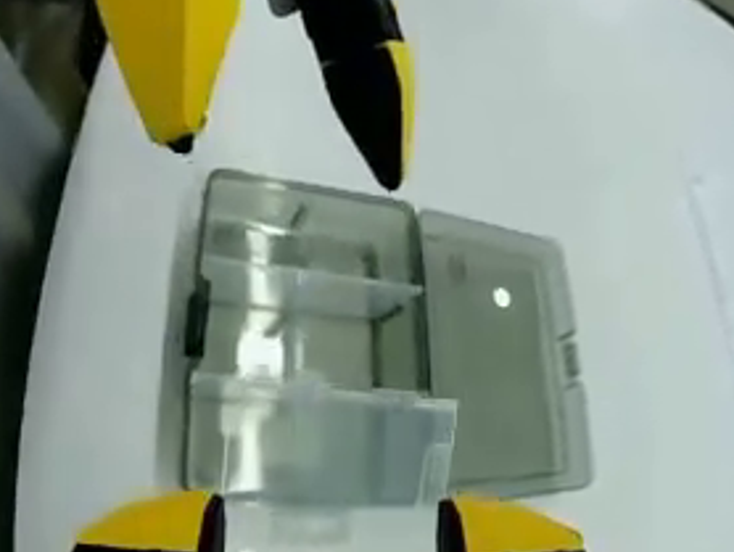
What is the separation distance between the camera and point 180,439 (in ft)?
0.85

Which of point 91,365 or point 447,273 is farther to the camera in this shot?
point 447,273

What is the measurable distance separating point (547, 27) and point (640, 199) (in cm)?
21.5

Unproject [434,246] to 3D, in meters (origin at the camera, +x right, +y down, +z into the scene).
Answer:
(0.039, -0.017, 0.325)

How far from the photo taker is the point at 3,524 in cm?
22.0

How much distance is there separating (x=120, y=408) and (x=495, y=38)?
1.479 feet

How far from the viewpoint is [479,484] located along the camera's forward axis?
278mm

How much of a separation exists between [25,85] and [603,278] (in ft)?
1.38

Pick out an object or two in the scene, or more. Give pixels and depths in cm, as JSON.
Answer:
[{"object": "box", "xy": [502, 347], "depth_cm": 32.5}]

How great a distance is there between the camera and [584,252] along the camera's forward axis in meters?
0.42

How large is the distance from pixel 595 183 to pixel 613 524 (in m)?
0.28

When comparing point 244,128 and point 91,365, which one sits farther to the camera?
point 244,128

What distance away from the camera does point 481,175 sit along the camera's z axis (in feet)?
1.33

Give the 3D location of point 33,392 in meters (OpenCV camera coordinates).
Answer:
(-0.163, 0.059, 0.236)

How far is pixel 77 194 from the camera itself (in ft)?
0.93

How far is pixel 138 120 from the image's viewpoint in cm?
31.6

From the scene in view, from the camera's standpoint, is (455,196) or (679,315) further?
(679,315)

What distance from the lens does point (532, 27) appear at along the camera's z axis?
52.8 cm
